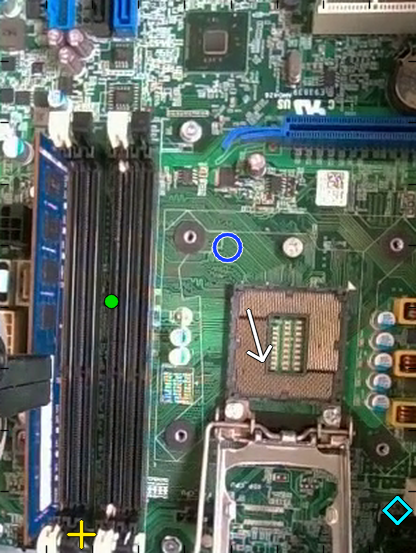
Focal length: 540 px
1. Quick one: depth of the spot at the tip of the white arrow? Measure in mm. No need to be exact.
About 199 mm.
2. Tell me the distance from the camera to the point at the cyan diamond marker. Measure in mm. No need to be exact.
About 193 mm.
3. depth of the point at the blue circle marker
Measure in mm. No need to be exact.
About 204 mm.
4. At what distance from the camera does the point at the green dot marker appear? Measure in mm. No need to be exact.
About 200 mm.
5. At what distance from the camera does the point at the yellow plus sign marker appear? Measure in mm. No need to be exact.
About 186 mm.
